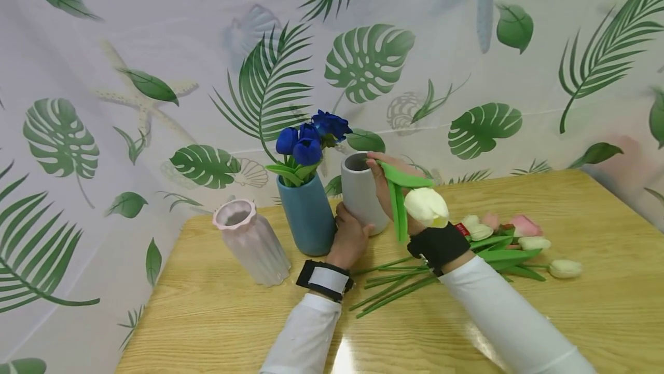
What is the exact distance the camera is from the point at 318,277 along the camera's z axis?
0.439 metres

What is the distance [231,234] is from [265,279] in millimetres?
148

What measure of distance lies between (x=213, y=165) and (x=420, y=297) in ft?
1.663

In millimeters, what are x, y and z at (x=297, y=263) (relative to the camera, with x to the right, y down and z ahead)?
(-54, 180, 567)

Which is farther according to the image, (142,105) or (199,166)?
(199,166)

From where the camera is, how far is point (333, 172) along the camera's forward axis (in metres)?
0.620

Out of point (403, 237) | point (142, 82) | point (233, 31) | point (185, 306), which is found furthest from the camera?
point (185, 306)

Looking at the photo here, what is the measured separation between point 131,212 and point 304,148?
0.435 meters

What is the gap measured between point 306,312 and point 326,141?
29.5cm

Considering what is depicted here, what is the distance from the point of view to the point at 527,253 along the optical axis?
0.436 meters

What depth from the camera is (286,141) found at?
1.222ft

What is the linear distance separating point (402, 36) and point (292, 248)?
1.621 ft

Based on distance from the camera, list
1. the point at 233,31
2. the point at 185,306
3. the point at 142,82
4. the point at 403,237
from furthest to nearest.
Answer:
the point at 185,306, the point at 142,82, the point at 233,31, the point at 403,237

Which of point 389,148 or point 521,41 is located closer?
point 521,41

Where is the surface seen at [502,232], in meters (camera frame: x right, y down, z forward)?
(0.347, 0.098, 0.519)

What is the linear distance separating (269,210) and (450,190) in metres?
0.467

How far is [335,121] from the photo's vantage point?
15.96 inches

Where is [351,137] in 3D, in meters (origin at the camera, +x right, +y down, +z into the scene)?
(0.060, -0.111, 0.555)

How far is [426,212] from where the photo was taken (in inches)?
8.74

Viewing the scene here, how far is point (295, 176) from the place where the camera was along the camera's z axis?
386 millimetres

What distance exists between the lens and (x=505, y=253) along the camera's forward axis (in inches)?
17.74

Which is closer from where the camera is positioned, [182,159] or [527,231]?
[527,231]

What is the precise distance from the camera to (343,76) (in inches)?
18.03
